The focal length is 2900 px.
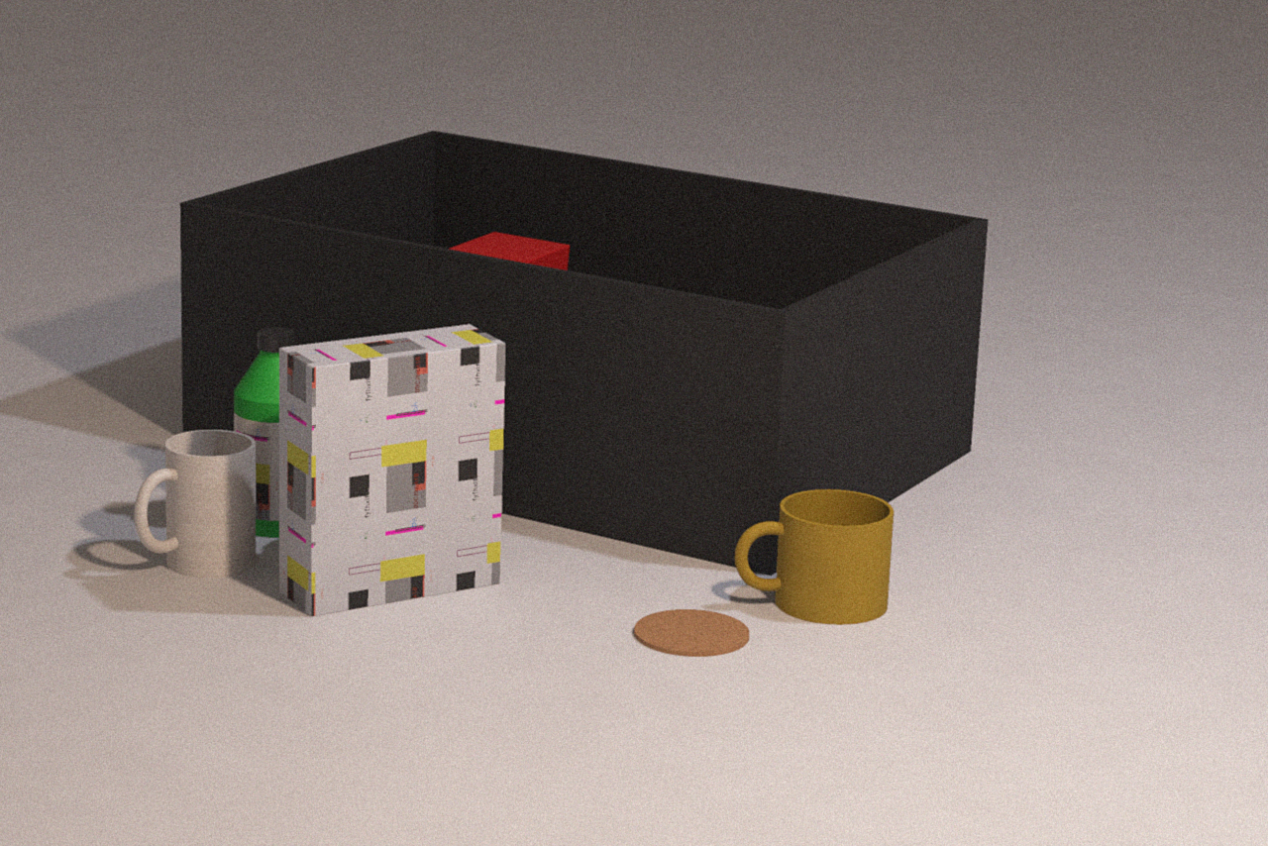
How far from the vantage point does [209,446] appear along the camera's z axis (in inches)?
91.63

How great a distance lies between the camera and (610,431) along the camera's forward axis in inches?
93.86

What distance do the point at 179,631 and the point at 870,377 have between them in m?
0.631

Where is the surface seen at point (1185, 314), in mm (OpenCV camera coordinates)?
(603, -119, 3167)

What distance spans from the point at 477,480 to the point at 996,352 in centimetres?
89.3

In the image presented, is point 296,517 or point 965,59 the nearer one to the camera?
point 296,517

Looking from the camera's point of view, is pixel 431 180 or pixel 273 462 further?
pixel 431 180

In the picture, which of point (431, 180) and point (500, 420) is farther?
point (431, 180)

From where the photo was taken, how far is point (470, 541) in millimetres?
2274

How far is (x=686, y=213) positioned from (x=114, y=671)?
86.6 centimetres

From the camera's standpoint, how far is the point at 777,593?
2273 millimetres

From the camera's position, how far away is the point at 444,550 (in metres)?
2.264

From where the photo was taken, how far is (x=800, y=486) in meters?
2.359

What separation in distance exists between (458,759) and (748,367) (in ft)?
1.560

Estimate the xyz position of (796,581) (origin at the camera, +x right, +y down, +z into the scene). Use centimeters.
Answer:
(12.6, 12.3, 224.4)

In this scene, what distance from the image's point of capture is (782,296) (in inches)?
107.22

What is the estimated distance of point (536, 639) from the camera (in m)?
2.191
